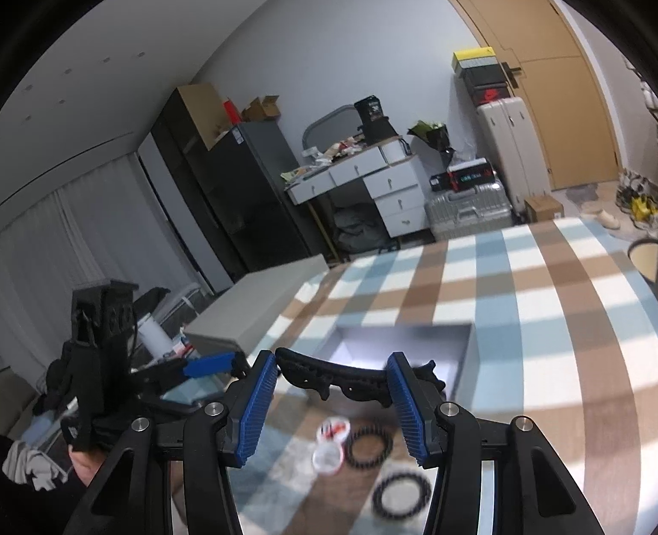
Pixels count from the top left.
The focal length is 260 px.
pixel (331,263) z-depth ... 226 centimeters
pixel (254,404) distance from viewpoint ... 8 centimeters
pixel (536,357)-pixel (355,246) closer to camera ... pixel (536,357)
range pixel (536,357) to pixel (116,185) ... 405 centimeters
